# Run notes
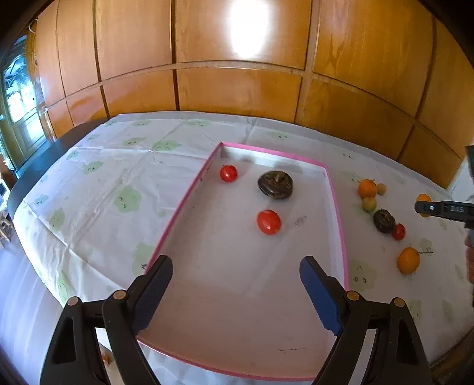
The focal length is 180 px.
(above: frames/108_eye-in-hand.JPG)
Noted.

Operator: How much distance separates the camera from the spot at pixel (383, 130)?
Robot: 37.6 cm
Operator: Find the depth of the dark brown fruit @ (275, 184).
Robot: 23.7 cm
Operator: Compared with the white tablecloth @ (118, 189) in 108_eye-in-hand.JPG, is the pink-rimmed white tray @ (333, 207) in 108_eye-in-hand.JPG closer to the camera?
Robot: yes
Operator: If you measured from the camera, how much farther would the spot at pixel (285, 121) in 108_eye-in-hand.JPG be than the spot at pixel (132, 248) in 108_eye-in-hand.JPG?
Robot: 28.1 cm
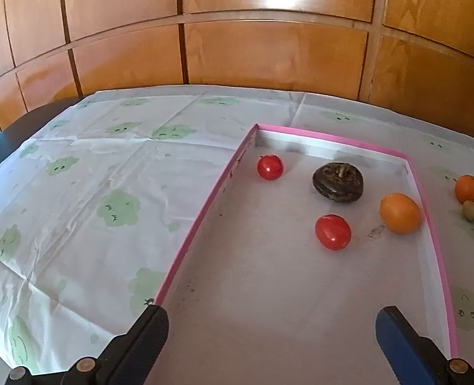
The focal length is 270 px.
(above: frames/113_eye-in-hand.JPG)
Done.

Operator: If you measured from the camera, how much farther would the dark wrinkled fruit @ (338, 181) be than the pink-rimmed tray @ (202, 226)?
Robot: 3.5 cm
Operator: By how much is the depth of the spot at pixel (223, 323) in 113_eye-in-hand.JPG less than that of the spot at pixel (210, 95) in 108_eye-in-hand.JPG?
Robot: 30.0 cm
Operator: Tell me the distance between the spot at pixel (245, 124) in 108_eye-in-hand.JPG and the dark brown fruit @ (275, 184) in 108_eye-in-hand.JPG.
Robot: 26.1 cm
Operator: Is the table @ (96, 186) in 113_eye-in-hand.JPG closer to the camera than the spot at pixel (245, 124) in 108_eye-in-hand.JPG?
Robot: yes
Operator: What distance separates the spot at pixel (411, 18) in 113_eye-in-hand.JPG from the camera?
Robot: 34.1 cm
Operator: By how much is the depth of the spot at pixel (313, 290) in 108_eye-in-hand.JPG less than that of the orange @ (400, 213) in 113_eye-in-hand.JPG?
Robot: 12.3 cm
